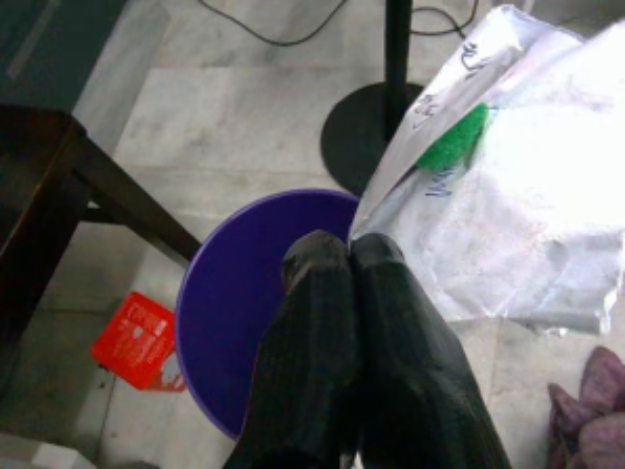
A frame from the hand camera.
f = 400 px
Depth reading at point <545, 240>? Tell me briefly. 10cm from the camera.
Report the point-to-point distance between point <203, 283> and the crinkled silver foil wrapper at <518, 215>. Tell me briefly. Best guess: 39cm.
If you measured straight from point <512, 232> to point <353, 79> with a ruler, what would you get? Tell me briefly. Somewhere around 85cm.
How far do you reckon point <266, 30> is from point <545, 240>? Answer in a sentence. I get 103cm.
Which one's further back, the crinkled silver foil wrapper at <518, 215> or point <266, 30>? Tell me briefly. point <266, 30>
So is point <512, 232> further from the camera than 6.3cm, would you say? Yes.
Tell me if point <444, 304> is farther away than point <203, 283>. No.
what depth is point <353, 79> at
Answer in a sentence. I'd estimate 88cm.
